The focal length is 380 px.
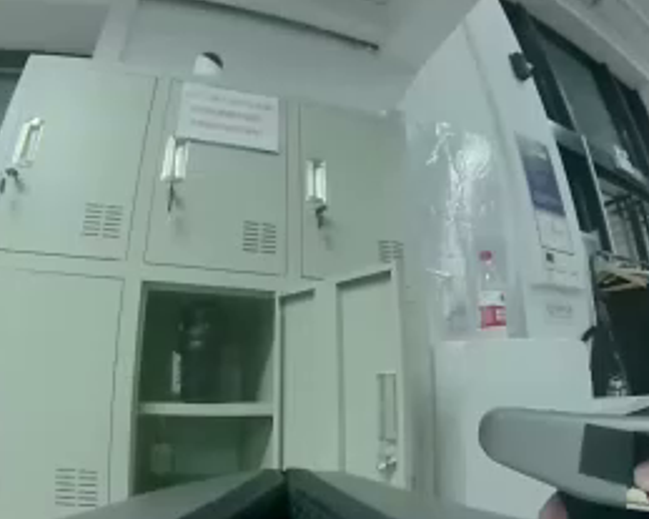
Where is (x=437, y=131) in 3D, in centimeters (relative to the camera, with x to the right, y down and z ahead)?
(36.3, -41.0, 118.1)

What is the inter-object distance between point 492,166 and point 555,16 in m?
3.77

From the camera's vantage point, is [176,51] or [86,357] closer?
[86,357]

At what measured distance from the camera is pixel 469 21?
90.85 inches

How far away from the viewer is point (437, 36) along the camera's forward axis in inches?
68.94

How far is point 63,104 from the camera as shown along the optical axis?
0.66m

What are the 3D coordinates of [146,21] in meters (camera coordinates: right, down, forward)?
(-0.725, -1.025, 1.367)

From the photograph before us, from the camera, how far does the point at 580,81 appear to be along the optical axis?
3616 mm

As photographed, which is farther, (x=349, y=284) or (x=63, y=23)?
(x=63, y=23)

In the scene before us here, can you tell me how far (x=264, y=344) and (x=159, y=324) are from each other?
9.25 inches

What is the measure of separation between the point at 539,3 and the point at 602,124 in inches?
55.33

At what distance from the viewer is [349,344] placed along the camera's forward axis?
1.925 ft

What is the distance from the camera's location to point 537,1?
335.9 cm

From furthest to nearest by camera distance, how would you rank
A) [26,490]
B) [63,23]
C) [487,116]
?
[487,116] → [63,23] → [26,490]

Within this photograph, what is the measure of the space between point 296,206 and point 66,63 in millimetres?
613

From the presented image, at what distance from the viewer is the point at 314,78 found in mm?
1608

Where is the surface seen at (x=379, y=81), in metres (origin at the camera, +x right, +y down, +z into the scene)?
(0.275, -0.864, 1.770)

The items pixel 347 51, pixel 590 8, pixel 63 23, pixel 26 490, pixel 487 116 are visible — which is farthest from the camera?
pixel 590 8

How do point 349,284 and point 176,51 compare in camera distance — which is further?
point 176,51

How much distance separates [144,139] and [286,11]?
1277 millimetres

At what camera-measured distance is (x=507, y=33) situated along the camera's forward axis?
8.144ft

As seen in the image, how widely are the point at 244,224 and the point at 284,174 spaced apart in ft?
0.50

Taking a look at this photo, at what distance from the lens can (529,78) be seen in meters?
2.35
